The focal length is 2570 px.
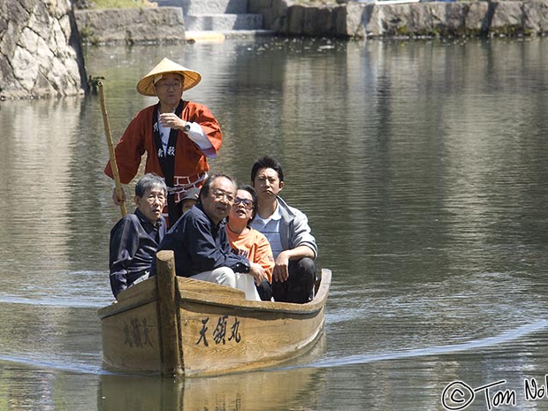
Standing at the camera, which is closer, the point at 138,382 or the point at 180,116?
the point at 138,382

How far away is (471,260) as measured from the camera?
807 inches

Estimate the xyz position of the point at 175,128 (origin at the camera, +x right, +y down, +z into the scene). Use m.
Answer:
(-0.63, -0.49, 16.29)

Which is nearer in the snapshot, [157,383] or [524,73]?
[157,383]

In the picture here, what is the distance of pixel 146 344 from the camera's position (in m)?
13.8

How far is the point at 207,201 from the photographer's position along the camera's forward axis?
14319 mm

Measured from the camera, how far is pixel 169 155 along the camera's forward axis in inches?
656

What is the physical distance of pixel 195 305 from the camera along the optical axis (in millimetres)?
13436

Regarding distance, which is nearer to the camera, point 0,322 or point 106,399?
point 106,399

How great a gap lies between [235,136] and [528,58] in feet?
89.6

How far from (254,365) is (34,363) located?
147 cm

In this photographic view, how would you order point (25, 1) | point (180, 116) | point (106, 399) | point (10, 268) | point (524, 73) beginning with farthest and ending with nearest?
point (524, 73) > point (25, 1) > point (10, 268) > point (180, 116) > point (106, 399)

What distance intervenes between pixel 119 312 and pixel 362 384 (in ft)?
4.52

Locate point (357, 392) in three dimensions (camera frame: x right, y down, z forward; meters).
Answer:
(0.44, 1.00, 13.67)

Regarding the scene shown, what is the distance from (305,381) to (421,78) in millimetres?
37334

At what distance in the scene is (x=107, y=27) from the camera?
243ft

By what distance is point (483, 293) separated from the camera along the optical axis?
1843cm

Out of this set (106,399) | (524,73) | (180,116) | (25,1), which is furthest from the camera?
(524,73)

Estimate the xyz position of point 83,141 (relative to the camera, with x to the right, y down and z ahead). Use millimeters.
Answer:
(-2548, -851, 34334)

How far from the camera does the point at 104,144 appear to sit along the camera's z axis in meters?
33.7

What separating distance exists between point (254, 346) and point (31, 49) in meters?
29.4

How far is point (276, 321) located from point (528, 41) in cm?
6171

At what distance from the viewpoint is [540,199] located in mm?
25198
